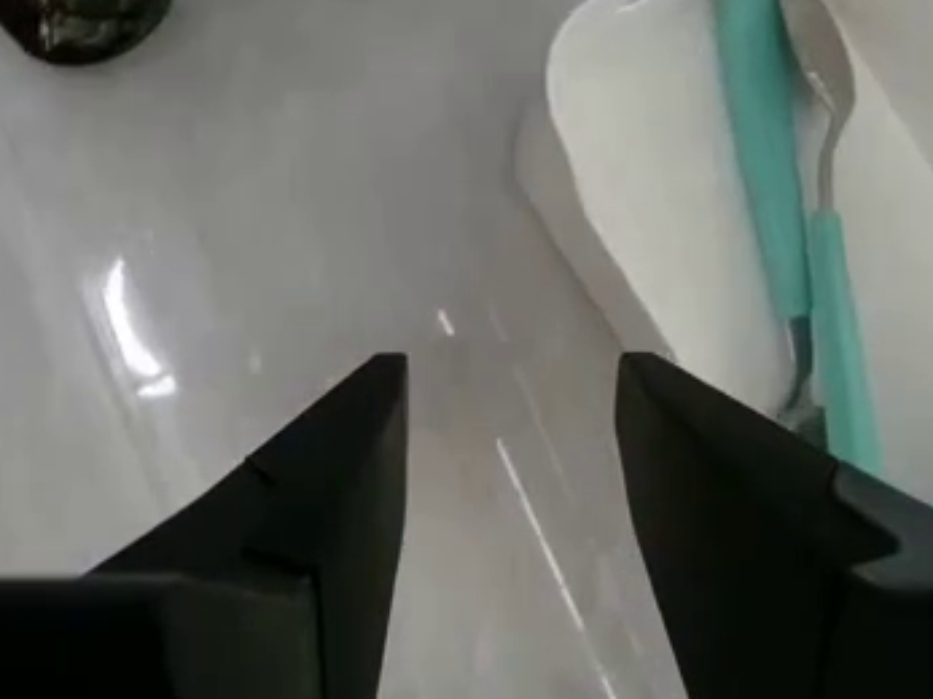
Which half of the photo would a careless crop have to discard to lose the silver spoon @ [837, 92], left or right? Right
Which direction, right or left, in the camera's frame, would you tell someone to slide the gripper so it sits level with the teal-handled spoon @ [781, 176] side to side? Right
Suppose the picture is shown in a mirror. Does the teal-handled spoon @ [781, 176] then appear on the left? Yes
